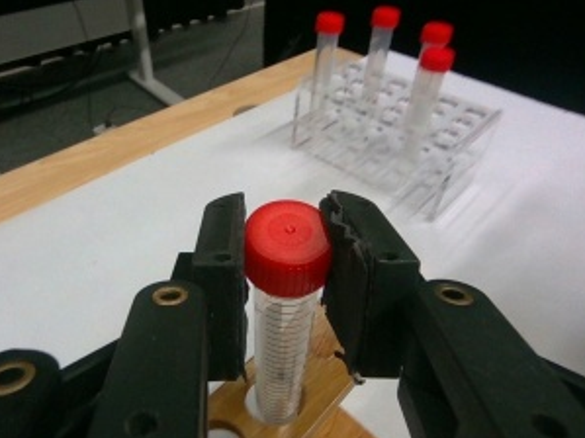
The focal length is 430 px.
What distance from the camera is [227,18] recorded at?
2456 mm

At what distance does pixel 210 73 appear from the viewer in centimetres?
190.7

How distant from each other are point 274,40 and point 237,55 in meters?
0.628

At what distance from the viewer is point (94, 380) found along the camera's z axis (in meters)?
0.065

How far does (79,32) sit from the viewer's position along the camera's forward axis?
151.4cm

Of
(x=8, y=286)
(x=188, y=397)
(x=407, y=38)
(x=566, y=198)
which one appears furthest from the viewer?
(x=407, y=38)

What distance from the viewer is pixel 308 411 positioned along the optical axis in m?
0.155

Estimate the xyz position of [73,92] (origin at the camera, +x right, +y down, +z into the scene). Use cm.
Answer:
(-93.3, -53.8, 171.1)

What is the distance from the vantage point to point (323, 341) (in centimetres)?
17.6

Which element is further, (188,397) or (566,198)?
(566,198)

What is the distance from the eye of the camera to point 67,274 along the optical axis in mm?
292

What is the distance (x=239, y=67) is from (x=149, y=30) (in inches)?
22.76

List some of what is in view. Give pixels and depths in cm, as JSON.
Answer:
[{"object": "test tube", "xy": [282, 349], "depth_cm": 10.1}]

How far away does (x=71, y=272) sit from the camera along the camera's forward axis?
0.293 m

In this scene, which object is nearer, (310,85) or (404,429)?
(404,429)

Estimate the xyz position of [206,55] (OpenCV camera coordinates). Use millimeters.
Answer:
(-427, -806, 2052)

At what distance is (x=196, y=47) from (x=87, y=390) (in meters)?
2.302

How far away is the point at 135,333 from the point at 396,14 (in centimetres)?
37.7
